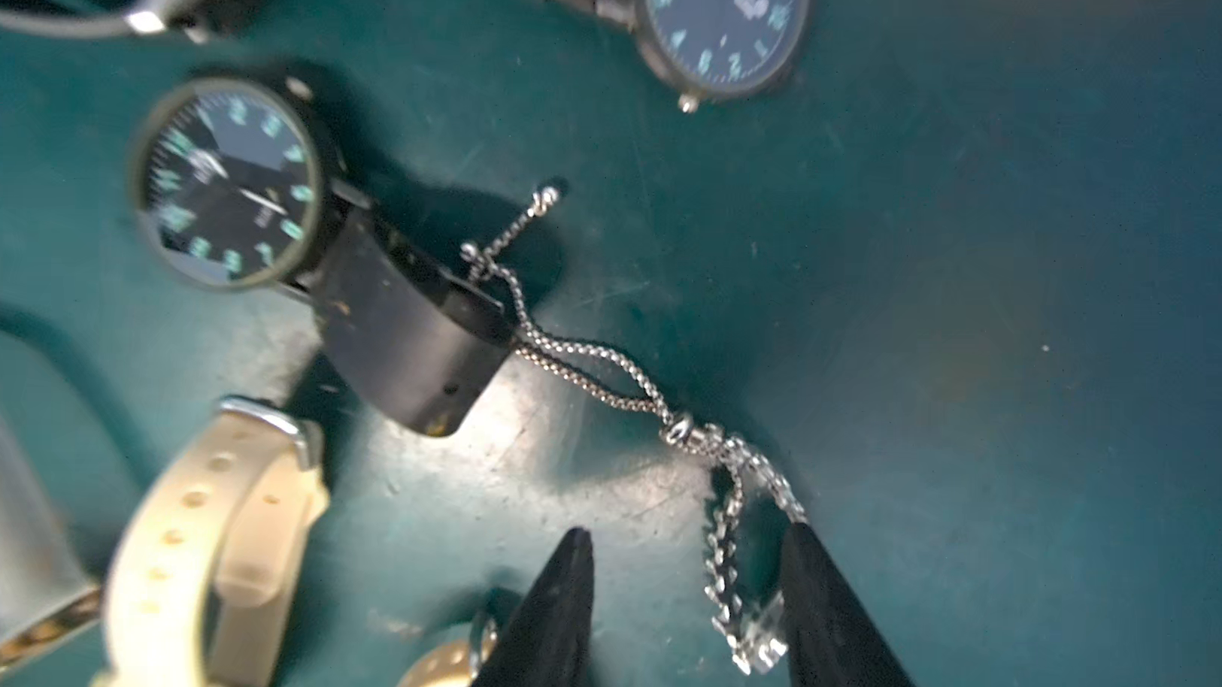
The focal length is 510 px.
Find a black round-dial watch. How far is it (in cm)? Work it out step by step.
Location: (229, 183)
Edges: (149, 115), (505, 359)
Apparent size = sqrt((505 - 149)^2 + (359 - 115)^2) = 432 px
Physical size ≈ 8.4 cm
Distance = focal length * physical size / apparent size = 510 * 8.4 / 432 = 9.9 cm
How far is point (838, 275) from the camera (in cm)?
12.8
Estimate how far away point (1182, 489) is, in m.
0.147
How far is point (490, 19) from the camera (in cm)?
11.2
